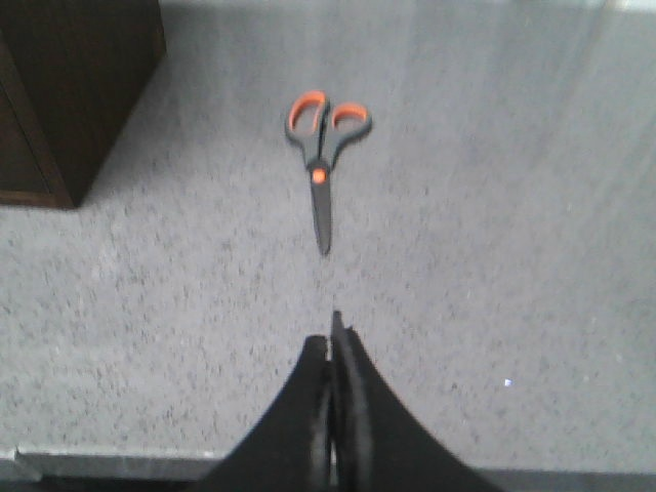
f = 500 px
the scissors at (322,144) depth along approach from the jaw tips: 0.337m.
hand lateral shift for the scissors at (322,144): Left: 0.008m.
